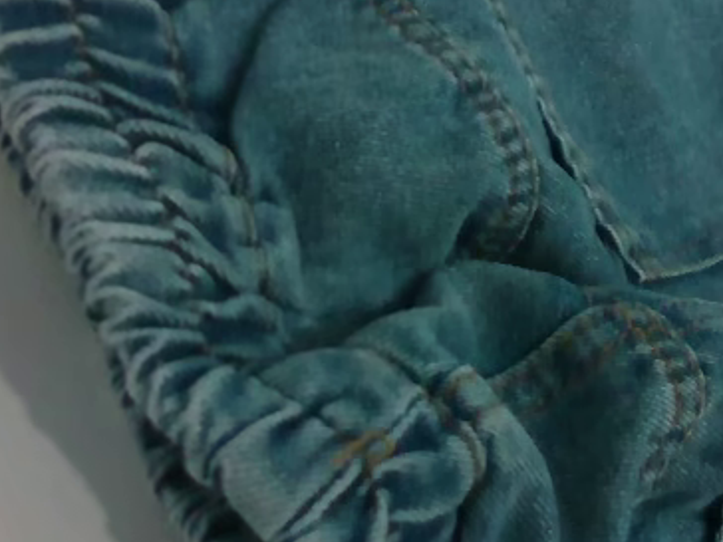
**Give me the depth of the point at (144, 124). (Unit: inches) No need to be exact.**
8

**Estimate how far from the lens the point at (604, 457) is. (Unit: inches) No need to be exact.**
8

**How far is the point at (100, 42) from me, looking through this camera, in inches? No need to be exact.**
8

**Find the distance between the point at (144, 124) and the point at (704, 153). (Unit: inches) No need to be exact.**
6

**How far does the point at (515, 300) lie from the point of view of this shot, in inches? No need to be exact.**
9

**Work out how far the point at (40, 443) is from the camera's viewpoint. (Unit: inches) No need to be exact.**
8

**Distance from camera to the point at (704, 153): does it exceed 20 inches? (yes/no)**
no

